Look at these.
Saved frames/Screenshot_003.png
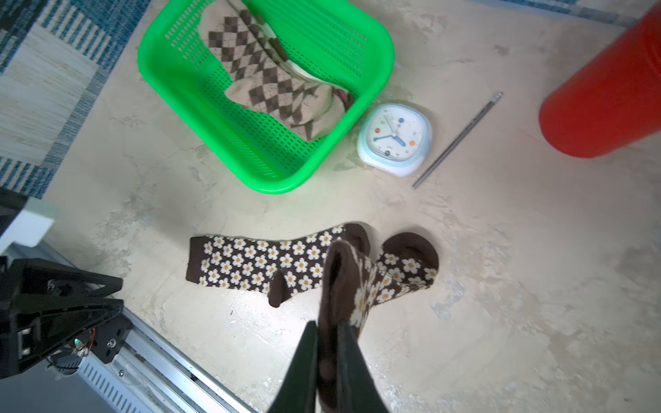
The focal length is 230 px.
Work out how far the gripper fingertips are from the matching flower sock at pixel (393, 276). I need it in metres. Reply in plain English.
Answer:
Distance from the fingertips to the matching flower sock at pixel (393, 276): 0.249 m.
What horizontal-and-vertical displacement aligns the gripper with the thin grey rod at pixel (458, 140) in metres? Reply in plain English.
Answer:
For the TCP to aim directly at the thin grey rod at pixel (458, 140), the required in-plane correction is 0.200 m to the right and 0.011 m up.
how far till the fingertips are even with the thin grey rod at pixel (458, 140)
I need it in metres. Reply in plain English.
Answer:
The forward offset of the thin grey rod at pixel (458, 140) from the gripper's fingertips along the approach axis is 0.299 m.
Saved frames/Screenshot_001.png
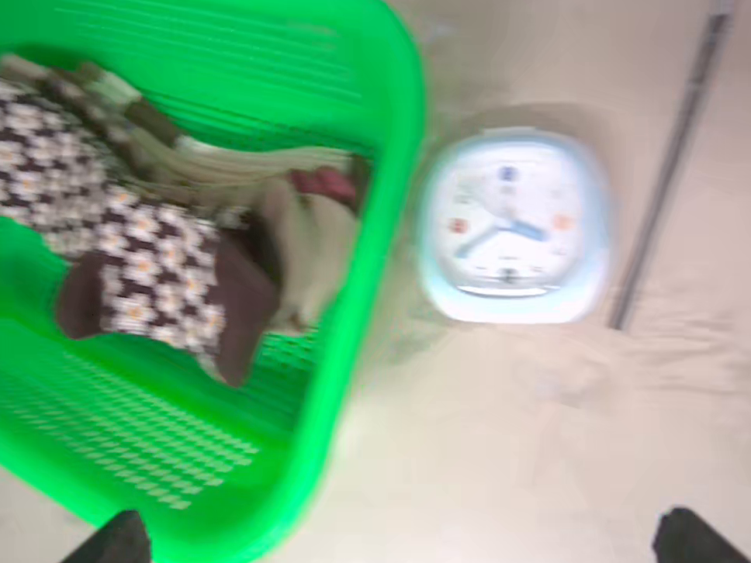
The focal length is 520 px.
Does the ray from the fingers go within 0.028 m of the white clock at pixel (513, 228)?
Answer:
No
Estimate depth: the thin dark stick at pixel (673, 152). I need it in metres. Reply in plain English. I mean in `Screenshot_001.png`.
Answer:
The thin dark stick at pixel (673, 152) sits 0.287 m from the camera.
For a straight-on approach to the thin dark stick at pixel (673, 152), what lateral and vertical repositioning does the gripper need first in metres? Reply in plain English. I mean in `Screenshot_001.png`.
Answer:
In its own frame, the gripper should go toward the thin dark stick at pixel (673, 152) by 0.146 m to the right and 0.005 m up.
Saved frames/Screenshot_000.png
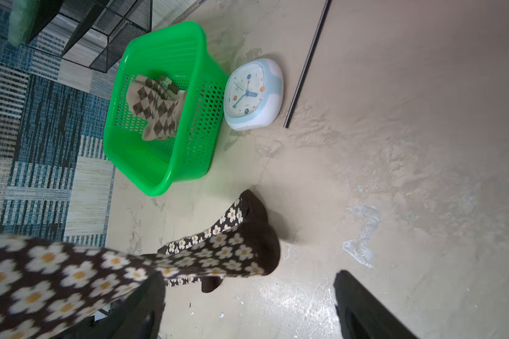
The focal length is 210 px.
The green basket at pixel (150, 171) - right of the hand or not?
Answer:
No
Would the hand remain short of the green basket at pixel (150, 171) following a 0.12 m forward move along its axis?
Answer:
Yes
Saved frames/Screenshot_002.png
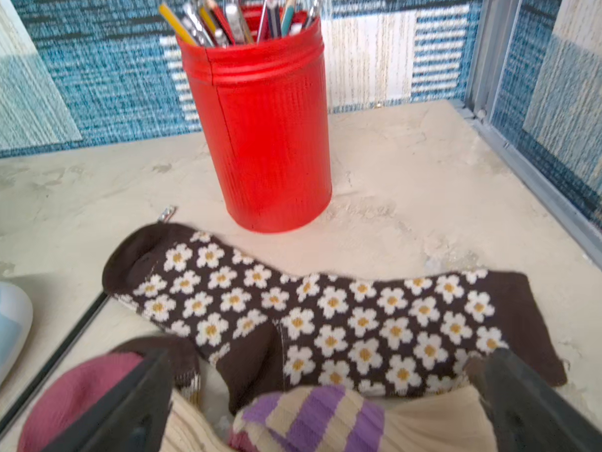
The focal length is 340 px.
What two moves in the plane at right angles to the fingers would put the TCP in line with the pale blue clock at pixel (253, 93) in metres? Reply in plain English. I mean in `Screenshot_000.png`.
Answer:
In its own frame, the gripper should go toward the pale blue clock at pixel (253, 93) by 0.003 m to the right and 0.044 m up.
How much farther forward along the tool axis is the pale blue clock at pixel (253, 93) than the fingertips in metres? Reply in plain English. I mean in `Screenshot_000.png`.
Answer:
The remaining forward travel before the fingers are even with the pale blue clock at pixel (253, 93) is 0.257 m.
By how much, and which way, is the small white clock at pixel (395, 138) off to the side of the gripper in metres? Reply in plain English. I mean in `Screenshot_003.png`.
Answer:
In the left-right direction, the small white clock at pixel (395, 138) is displaced from the claw by 0.099 m to the right.
